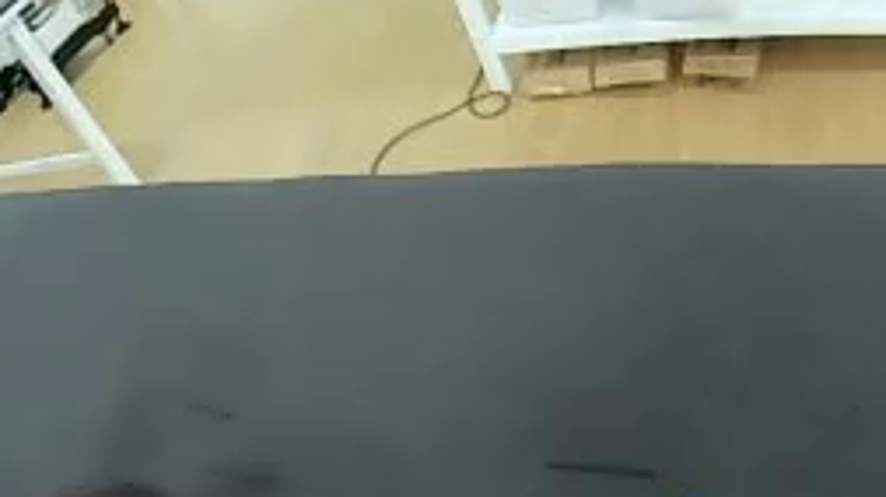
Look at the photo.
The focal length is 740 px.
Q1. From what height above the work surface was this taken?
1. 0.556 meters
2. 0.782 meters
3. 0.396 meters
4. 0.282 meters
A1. 4.

